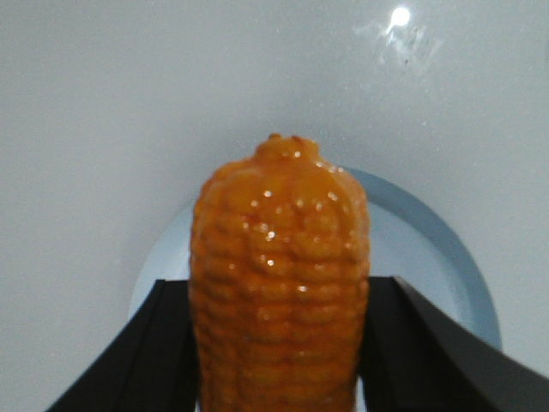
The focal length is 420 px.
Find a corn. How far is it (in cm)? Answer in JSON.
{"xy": [280, 244], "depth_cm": 8.6}
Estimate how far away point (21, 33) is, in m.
0.27
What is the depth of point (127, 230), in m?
0.25
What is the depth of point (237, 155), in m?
0.25
